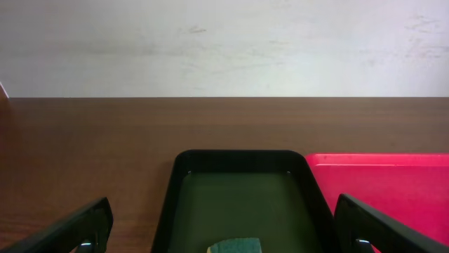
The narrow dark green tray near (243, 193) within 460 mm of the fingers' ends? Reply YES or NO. YES
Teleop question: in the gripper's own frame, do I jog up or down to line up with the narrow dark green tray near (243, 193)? down
